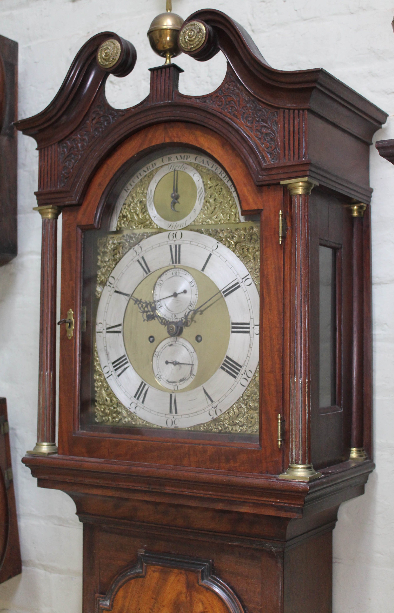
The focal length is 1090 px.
1. Which is nearest the camera out of the glass pane at pixel (x=326, y=326) and point (x=73, y=35)? Reply in plain English.
The glass pane at pixel (x=326, y=326) is closest.
2. distance camera the minute hand at pixel (x=198, y=309)
No need to be exact. Reply in plain English.
Close to 1.5 meters.
3. In this photo, does point (x=88, y=486) lie less than 4 meters from the point the shot was taken from?
yes
4. How far into the scene is point (x=193, y=175), counting from the camera? No need to be exact. Reply in plain English.
That's 1.6 meters.
5. Straight-line distance, the glass pane at pixel (x=326, y=326) to the minute hand at pixel (x=198, y=309)? No need to be exact. Reply in plain English.
Best guess: 0.2 meters.
